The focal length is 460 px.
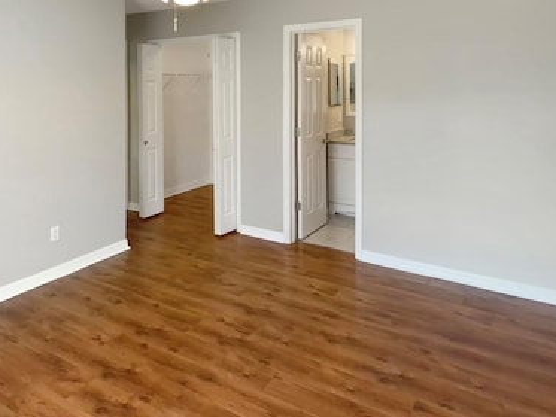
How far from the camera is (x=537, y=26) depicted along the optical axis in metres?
3.20

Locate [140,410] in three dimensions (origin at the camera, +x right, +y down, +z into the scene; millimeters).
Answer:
(-671, 959, 2280)

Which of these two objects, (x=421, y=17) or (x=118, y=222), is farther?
(x=118, y=222)

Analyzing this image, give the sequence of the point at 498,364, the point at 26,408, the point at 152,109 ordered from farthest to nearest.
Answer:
the point at 152,109, the point at 498,364, the point at 26,408

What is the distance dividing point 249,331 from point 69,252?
1816mm

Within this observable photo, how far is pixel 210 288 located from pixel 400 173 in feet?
5.97

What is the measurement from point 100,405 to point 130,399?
0.14m

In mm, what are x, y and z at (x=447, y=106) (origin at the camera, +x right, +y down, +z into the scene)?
(1305, -811, 3621)

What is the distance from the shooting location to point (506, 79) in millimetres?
3371

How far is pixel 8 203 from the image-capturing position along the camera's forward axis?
3253 mm

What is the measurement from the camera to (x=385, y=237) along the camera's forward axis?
162 inches

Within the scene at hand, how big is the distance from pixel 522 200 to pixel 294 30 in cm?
233

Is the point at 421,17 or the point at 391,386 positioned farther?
the point at 421,17

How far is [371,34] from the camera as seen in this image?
3.78m

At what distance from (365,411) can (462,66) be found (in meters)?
2.54

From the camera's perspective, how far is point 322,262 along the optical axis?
13.8ft

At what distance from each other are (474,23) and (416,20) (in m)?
0.42

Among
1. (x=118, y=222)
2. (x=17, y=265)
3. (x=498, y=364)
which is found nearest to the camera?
(x=498, y=364)

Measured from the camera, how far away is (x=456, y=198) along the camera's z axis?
3.73 metres

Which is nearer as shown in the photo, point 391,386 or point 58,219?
point 391,386

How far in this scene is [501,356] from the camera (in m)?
2.89

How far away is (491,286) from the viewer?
3.74 m

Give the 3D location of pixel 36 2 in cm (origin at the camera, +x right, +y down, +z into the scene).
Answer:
(-184, -157, 316)
